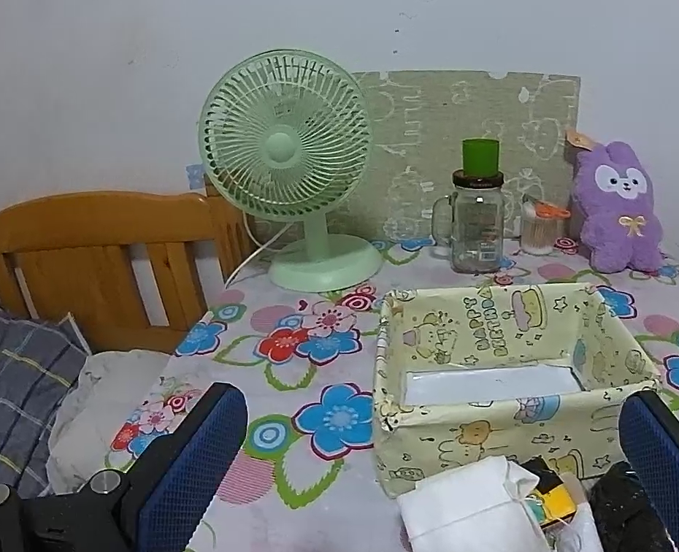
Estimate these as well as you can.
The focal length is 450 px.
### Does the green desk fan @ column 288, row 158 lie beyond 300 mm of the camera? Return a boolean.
true

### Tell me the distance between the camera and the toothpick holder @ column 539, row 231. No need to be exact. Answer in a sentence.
The toothpick holder @ column 539, row 231 is at a depth of 642 mm.

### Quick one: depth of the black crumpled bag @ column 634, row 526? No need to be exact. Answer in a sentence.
Relative to the camera, the black crumpled bag @ column 634, row 526 sits at a depth of 204 mm.

